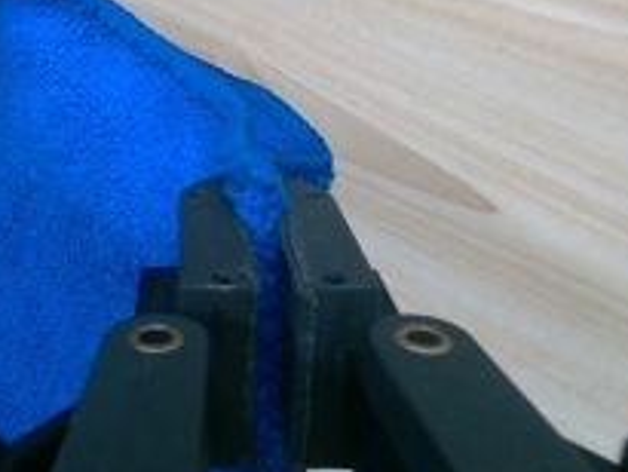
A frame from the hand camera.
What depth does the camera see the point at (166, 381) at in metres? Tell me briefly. Around 0.063 meters.
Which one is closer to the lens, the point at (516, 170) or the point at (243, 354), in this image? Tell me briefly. The point at (243, 354) is closer to the camera.
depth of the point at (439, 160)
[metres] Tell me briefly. The depth is 0.201 meters.
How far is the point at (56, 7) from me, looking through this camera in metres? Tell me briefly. Close to 0.117 meters.
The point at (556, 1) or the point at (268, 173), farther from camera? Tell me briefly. My answer is the point at (556, 1).
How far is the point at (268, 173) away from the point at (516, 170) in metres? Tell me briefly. 0.123 meters
